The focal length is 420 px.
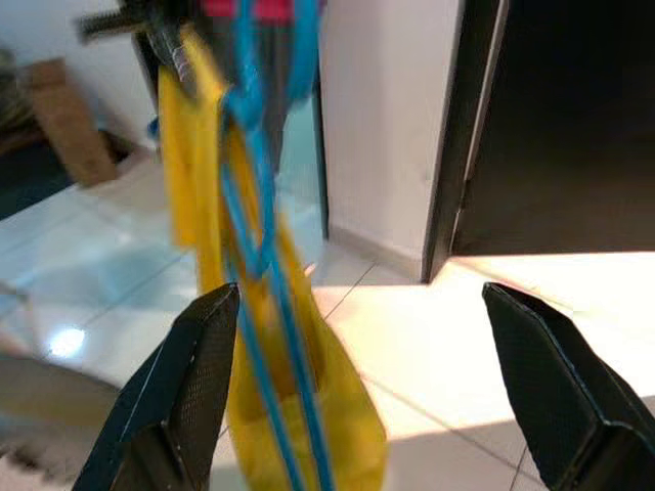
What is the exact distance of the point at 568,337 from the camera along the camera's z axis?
0.084 m

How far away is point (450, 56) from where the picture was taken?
799mm

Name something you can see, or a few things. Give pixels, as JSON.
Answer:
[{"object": "shirt", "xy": [206, 206]}]

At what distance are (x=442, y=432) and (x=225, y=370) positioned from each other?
91.5cm

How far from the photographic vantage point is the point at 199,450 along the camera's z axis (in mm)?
79

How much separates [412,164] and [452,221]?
202 millimetres

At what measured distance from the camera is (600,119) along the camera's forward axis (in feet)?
2.881

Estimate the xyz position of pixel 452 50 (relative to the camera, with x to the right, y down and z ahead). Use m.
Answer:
(0.244, -0.361, 0.792)

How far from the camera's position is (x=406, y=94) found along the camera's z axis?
902mm

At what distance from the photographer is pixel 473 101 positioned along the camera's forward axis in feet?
2.817

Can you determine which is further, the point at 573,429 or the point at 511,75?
the point at 511,75

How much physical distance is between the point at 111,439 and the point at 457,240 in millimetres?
1130

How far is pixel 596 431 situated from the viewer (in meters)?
0.068

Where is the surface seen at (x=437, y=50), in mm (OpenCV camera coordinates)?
(223, -375, 823)

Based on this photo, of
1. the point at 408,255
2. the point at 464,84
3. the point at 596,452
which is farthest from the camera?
the point at 408,255

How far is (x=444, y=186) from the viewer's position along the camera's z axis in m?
0.956

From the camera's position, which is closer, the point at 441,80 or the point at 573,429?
the point at 573,429

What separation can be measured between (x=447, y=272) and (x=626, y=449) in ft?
3.968
